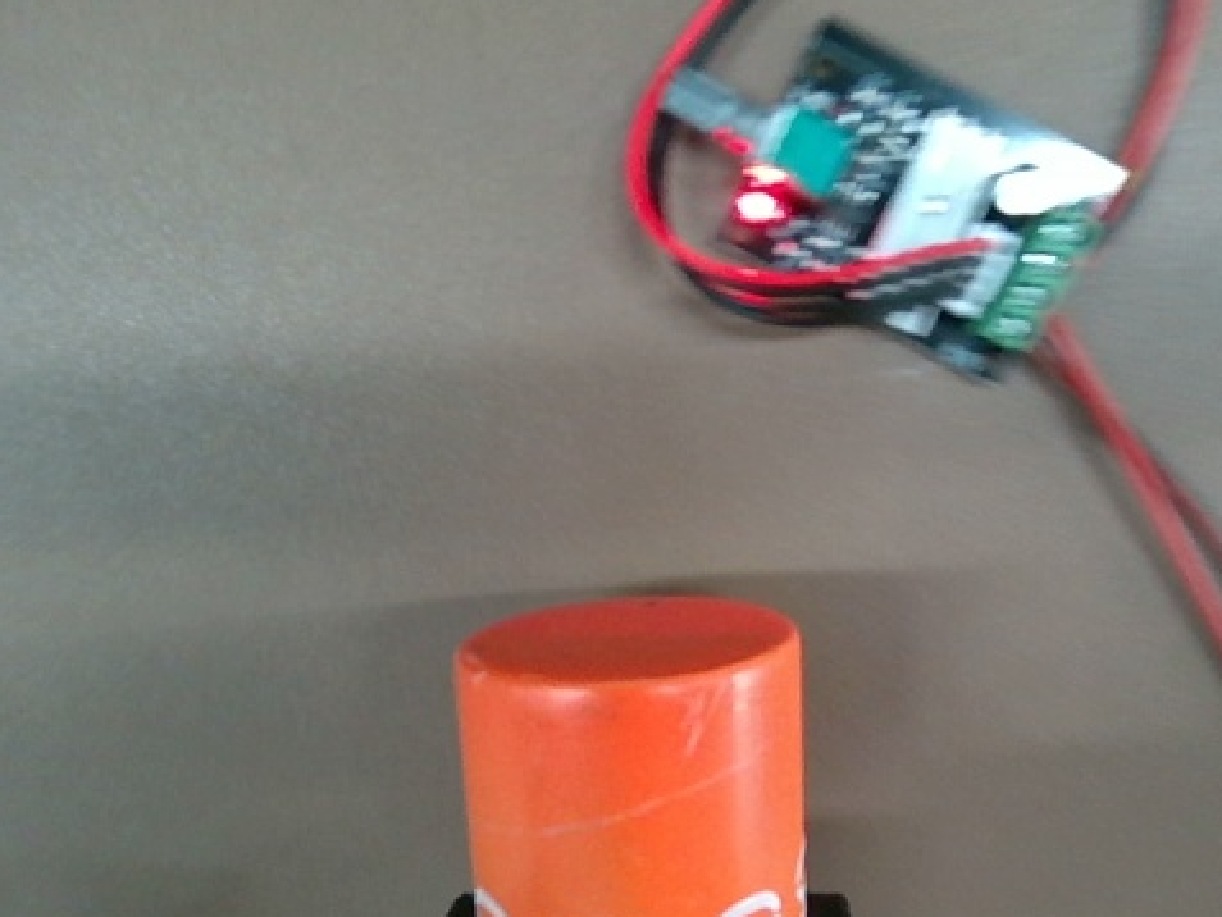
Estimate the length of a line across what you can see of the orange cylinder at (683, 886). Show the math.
Physical size ≈ 4.1 cm
Endpoints: (478, 890), (803, 884)
Size in pixels = sqrt((803 - 478)^2 + (890 - 884)^2) = 325 px
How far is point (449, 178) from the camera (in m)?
0.153
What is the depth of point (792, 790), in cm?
12.8
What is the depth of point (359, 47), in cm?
14.8
